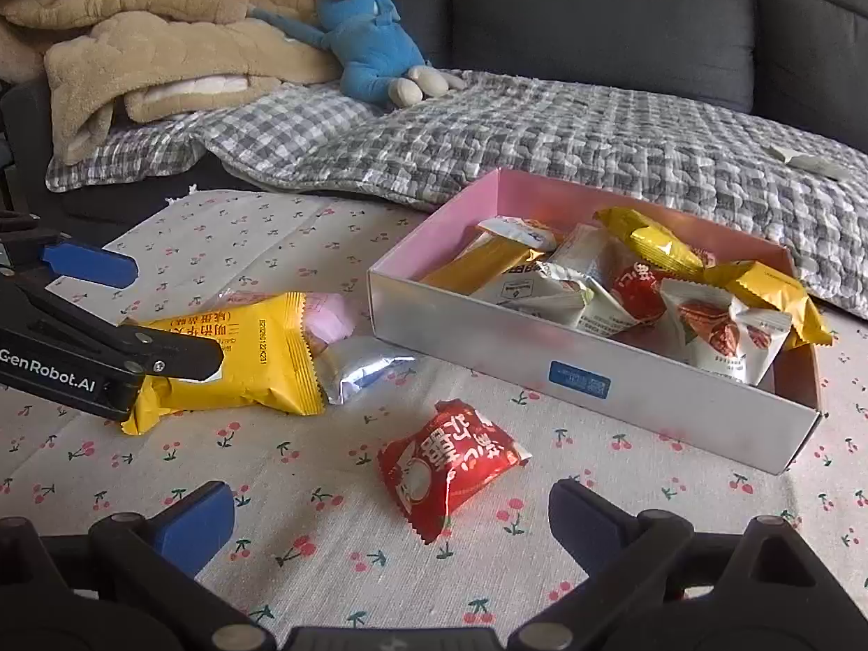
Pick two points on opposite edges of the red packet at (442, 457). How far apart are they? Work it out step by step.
Real span ~ 3.5 cm
Endpoints: (419, 430), (474, 495)
Span in pixels = sqrt((474 - 419)**2 + (495 - 430)**2) = 85 px
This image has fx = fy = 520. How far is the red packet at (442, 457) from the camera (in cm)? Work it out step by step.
Distance from the camera = focal length * real span / span in pixels = 520 * 3.5 / 85 = 21.4 cm
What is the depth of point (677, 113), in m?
0.586
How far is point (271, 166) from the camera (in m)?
0.544
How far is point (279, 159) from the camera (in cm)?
55.1
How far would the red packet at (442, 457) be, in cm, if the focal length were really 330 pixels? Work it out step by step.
Distance from the camera = focal length * real span / span in pixels = 330 * 3.5 / 85 = 13.6 cm
